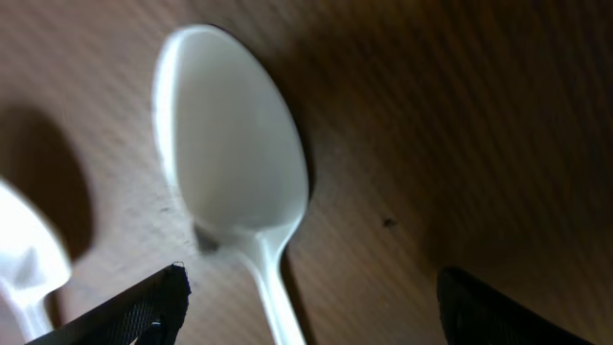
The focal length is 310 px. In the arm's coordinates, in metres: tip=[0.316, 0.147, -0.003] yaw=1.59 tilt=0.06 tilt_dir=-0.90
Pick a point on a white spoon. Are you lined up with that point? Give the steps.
White spoon: at (226, 134)
Spot straight below the gripper: (307, 263)
Offset right in the picture ≈ -0.021 m
Offset up in the picture ≈ 0.044 m
Picture right, in the arm's axes = (cos(yaw), sin(yaw)) = (cos(1.59), sin(1.59)) = (-0.019, 1.000)
Picture up, in the arm's axes = (-sin(yaw), cos(yaw)) = (-1.000, -0.019)
Move = offset right × picture right + offset up × picture up = -0.021 × (-0.019, 1.000) + 0.044 × (-1.000, -0.019) = (-0.044, -0.022) m
Target = tip + move = (0.316, 0.147) + (-0.044, -0.022) = (0.272, 0.125) m
Length of the move = √((-0.044)² + (-0.022)²) = 0.049 m
Lined up (within 0.02 m)? 0.049 ≥ 0.02, so no
